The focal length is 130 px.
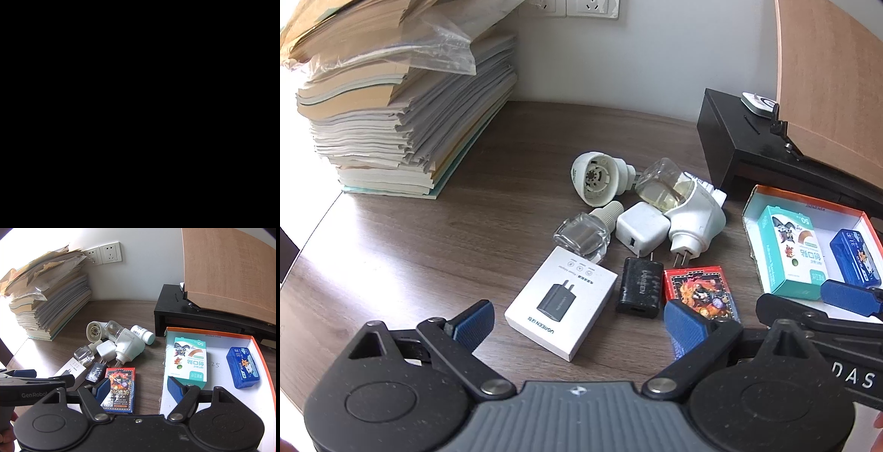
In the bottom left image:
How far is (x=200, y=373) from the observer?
20.3 cm

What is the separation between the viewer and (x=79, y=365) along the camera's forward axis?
256 millimetres

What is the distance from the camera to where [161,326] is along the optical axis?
0.307 metres

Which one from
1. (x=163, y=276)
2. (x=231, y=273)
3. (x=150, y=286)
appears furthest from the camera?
(x=150, y=286)

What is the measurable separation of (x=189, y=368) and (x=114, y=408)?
0.478ft

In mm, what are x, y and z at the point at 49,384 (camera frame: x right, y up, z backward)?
(-86, -34, -98)

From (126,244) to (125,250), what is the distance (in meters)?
0.024

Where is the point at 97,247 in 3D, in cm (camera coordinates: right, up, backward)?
(-16.1, 39.2, -36.2)

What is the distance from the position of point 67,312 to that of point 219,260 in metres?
0.519

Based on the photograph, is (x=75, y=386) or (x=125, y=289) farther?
(x=125, y=289)

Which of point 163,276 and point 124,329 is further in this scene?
point 163,276

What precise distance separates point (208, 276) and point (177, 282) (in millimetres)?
178

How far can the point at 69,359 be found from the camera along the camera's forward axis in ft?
1.011

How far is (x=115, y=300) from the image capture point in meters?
0.517

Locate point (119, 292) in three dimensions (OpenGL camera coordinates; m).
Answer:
(-0.082, 0.237, -0.502)

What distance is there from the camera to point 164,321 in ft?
0.993

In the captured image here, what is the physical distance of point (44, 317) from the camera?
12.71 inches

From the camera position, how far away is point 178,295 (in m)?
0.328

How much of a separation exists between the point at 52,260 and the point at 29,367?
0.348 meters

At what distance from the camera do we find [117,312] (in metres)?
0.438

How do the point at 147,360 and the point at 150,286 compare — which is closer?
the point at 147,360

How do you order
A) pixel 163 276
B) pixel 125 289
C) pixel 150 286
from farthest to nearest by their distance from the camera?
pixel 125 289
pixel 150 286
pixel 163 276

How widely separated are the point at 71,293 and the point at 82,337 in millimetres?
211
